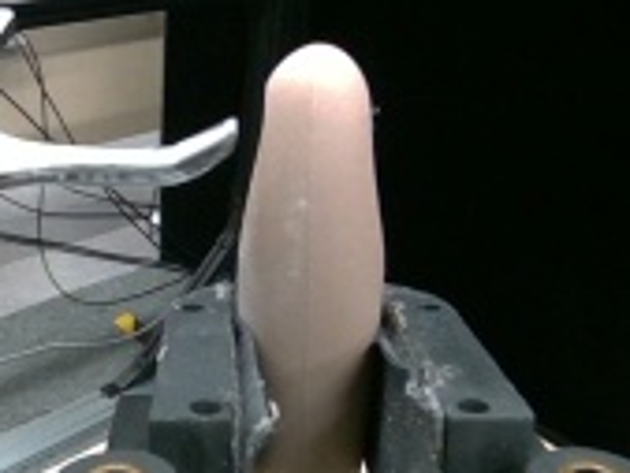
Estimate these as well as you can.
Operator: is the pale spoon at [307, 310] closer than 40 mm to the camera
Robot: No
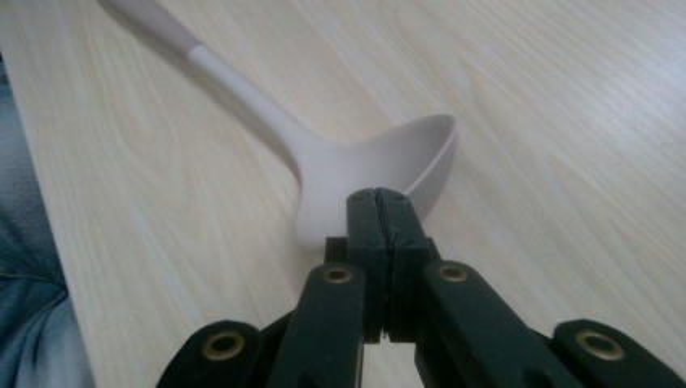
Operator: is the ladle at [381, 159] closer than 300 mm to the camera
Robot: Yes
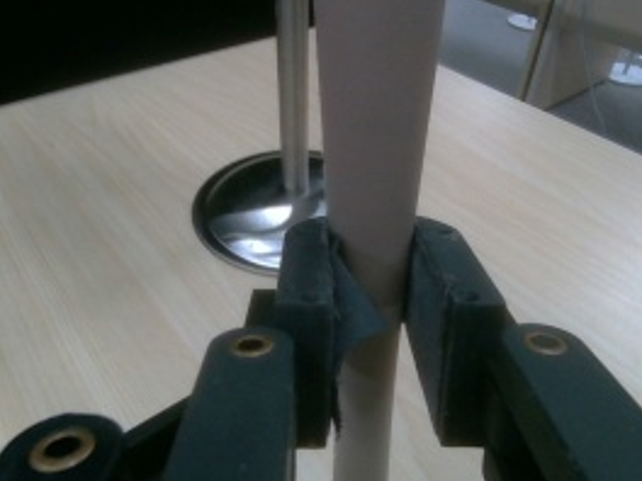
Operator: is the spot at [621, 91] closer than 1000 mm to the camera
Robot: No
